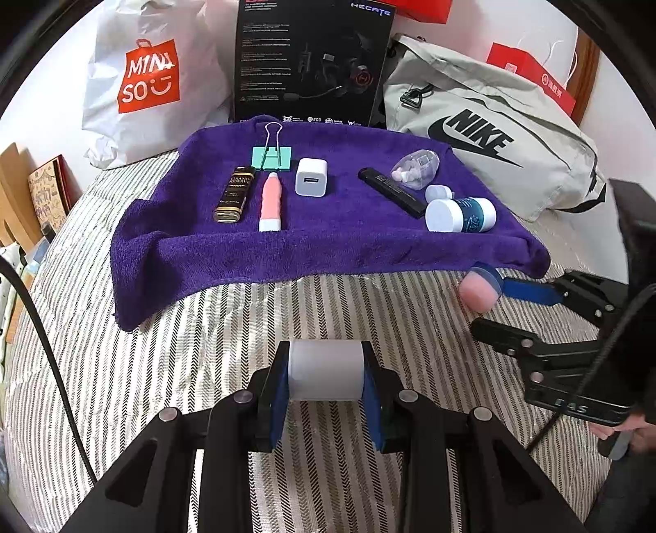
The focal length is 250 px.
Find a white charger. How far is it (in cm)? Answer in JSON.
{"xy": [312, 177], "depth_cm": 20.5}
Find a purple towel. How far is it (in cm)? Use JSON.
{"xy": [328, 242], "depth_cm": 14.9}
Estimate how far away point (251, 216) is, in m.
0.196
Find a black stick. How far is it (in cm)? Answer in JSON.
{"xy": [392, 191], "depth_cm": 22.6}
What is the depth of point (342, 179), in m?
0.243
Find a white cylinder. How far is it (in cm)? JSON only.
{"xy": [326, 371], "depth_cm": 9.9}
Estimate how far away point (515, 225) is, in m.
0.196
